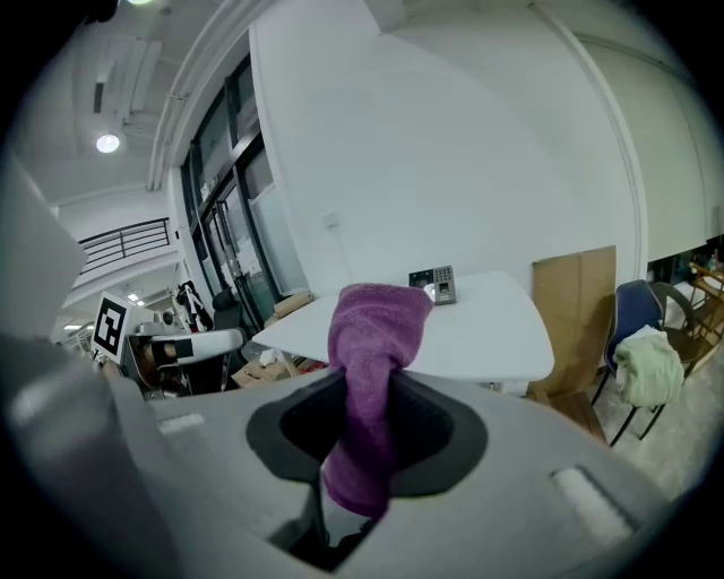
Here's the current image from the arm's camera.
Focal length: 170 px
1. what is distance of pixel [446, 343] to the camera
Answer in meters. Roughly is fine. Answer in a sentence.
The camera is 0.4 m from pixel [446, 343].
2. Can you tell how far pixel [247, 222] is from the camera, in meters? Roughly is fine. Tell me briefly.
Estimated at 1.8 m.
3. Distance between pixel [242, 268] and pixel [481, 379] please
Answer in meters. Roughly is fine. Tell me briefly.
Roughly 2.9 m in a straight line.
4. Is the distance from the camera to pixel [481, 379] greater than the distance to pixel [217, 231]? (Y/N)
N
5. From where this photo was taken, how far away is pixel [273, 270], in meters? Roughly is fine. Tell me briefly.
Roughly 2.0 m.
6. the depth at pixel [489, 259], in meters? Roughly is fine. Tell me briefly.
Roughly 0.8 m from the viewpoint.
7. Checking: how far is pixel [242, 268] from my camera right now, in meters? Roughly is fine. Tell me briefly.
2.3 m.
